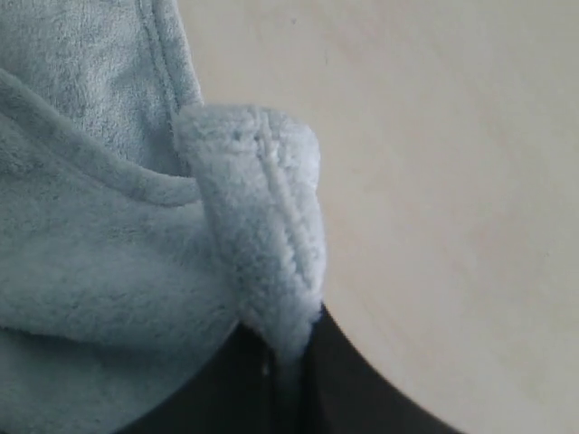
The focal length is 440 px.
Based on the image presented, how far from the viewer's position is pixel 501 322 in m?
0.385

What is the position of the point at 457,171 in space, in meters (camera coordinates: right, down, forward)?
(0.147, -0.024, 0.389)

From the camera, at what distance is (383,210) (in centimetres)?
34.8

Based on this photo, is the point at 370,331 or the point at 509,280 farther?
the point at 509,280

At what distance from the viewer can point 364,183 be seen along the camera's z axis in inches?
13.54

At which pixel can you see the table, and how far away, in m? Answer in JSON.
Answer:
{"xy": [453, 181], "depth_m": 0.386}

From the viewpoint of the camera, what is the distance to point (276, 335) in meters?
0.089

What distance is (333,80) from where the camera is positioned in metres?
0.348

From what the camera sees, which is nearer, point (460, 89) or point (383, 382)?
point (383, 382)

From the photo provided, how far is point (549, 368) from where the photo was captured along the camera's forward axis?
402 mm

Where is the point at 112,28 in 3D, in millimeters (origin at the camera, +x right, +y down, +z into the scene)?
(-109, -106, 280)

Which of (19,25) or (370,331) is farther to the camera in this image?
(370,331)

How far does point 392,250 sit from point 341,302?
6.0cm

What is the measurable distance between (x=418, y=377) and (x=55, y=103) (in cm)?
31.0

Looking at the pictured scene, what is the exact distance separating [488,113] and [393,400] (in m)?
0.405

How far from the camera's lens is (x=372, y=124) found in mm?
358

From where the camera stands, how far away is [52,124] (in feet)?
0.811

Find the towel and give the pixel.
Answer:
(99,244)

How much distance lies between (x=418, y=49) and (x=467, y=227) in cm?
16.1
